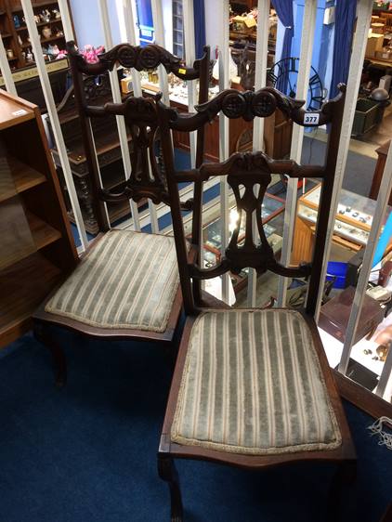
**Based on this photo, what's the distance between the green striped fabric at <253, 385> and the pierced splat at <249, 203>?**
1.4 ft

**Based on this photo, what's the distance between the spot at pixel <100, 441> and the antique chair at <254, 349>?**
1.7 ft

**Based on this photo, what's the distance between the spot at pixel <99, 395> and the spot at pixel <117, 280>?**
1.1 ft

